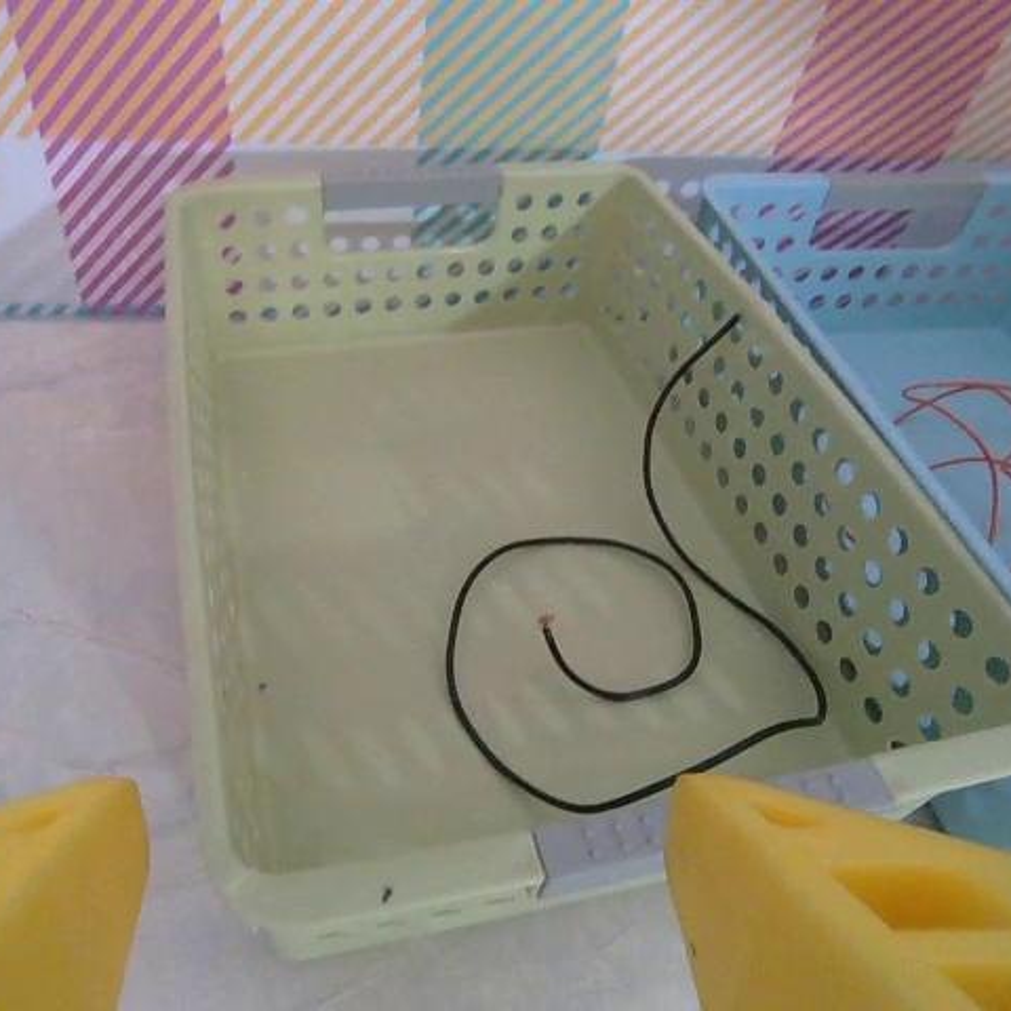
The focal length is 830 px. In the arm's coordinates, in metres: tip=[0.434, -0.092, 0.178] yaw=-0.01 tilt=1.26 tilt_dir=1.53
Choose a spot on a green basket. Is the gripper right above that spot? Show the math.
Green basket: pixel (190, 527)
Spot straight below the gripper: below the picture
Error right in the picture: about -0.050 m
Error up in the picture: about 0.110 m
Picture right, in the arm's axes = (cos(yaw), sin(yaw)) = (cos(-0.01), sin(-0.01)) = (1.000, -0.010)
Picture up, in the arm's axes = (-sin(yaw), cos(yaw)) = (0.010, 1.000)
Move = error right * picture right + error up * picture up = -0.050 * (1.000, -0.010) + 0.110 * (0.010, 1.000) = (-0.049, 0.111) m
New position = tip + move = (0.434, -0.092) + (-0.049, 0.111) = (0.385, 0.019) m
Length of the move = sqrt((-0.049)^2 + 0.111^2) = 0.121 m
Lined up (within 0.02 m)? 0.121 >= 0.02, so no
